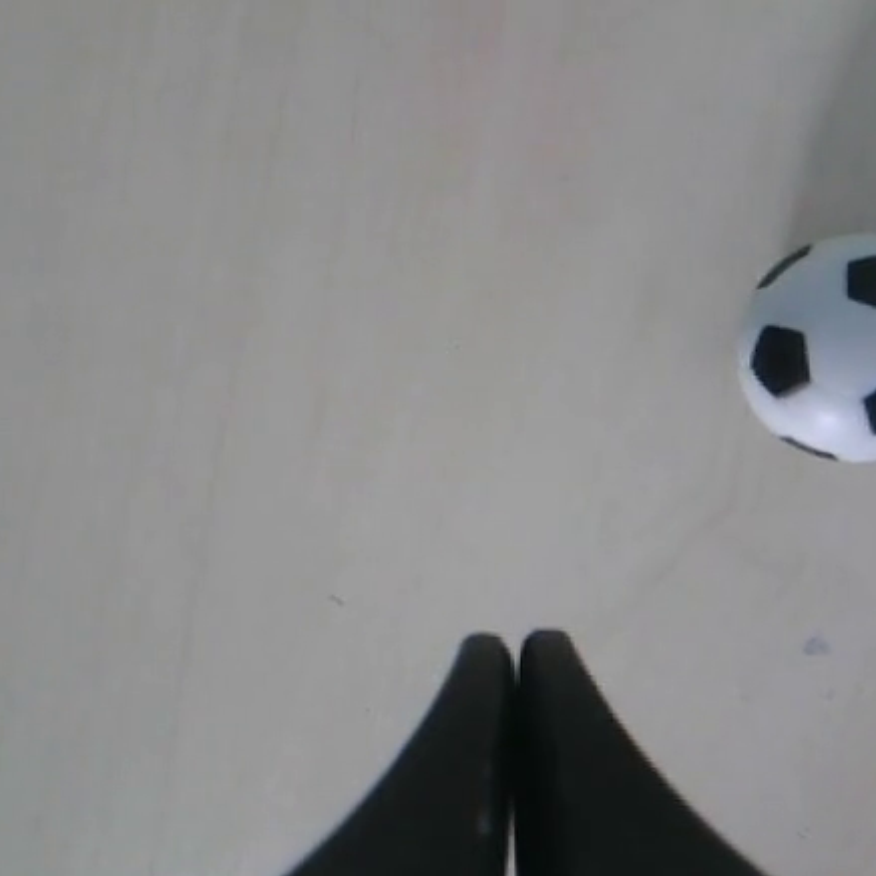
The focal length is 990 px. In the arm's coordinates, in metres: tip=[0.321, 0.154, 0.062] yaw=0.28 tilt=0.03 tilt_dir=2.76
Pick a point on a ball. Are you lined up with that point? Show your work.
Ball: at (858, 340)
Going straight down, the gripper lands at: (525, 487)
Offset right in the image ~ 0.046 m
Offset up in the image ~ 0.038 m
Image right, in the arm's axes = (cos(yaw), sin(yaw)) = (cos(0.28), sin(0.28)) = (0.961, 0.276)
Image up, in the arm's axes = (-sin(yaw), cos(yaw)) = (-0.276, 0.961)
Move = offset right * image right + offset up * image up = 0.046 * (0.961, 0.276) + 0.038 * (-0.276, 0.961) = (0.034, 0.049) m
Target = tip + move = (0.321, 0.154) + (0.034, 0.049) = (0.355, 0.203) m
Distance to move = sqrt(0.034**2 + 0.049**2) = 0.060 m
Lined up (within 0.02 m)? 0.060 >= 0.02, so no
